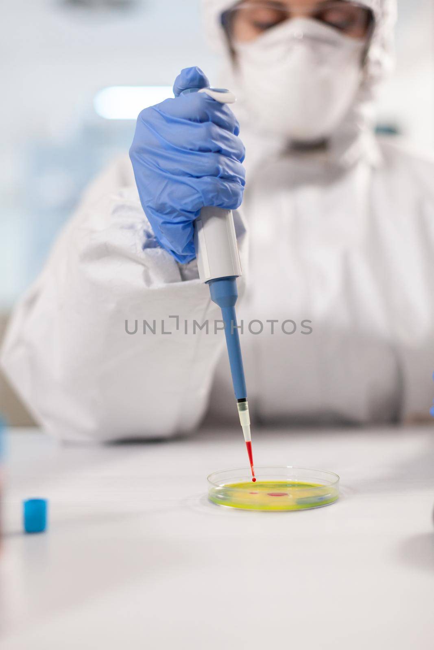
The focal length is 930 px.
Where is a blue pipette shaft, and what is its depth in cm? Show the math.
Position in the image: (232, 333)
Edges: (221, 278), (242, 398)
Size in the image = sqrt((242 - 221)^2 + (398 - 278)^2) = 122 px
Physical size: about 8.1 cm
Distance from the camera = focal length * physical size / size in the image = 930 * 8.1 / 122 = 61.7 cm
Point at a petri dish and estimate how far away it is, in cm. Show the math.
Position in the image: (274, 489)
Edges: (209, 489), (338, 489)
Size in the image = 338 - 209 = 129 px
Physical size: about 8.5 cm
Distance from the camera = focal length * physical size / size in the image = 930 * 8.5 / 129 = 61.3 cm
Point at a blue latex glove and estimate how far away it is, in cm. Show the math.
Position in the image: (186, 161)
Edges: (176, 258), (196, 68)
Size in the image = sqrt((196 - 176)^2 + (258 - 68)^2) = 191 px
Physical size: about 13.1 cm
Distance from the camera = focal length * physical size / size in the image = 930 * 13.1 / 191 = 63.8 cm
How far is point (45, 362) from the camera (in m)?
0.895
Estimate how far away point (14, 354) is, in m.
0.916
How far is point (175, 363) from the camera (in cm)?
81.7
